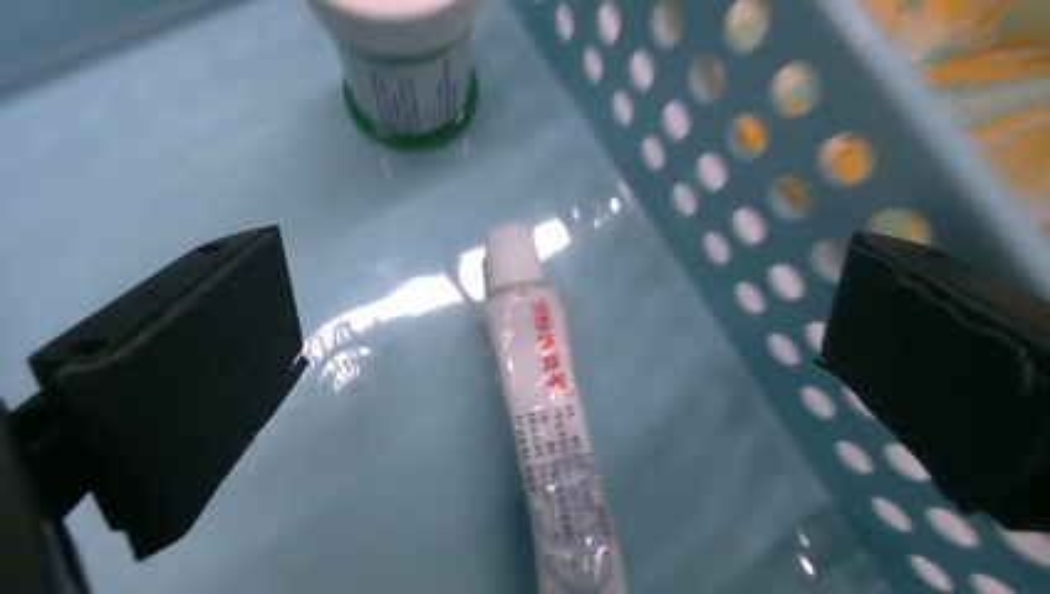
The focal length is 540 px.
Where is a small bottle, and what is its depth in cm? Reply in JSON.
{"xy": [402, 60], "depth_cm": 12.0}
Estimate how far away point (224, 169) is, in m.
0.153
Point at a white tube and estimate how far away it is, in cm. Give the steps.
Pixel: (553, 421)
Edges: (512, 419), (580, 406)
Apparent size = sqrt((580 - 512)**2 + (419 - 406)**2) = 69 px
True size ~ 1.6 cm
Depth = focal length * true size / apparent size = 540 * 1.6 / 69 = 12.5 cm
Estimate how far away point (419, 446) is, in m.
0.140
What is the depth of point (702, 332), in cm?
15.3
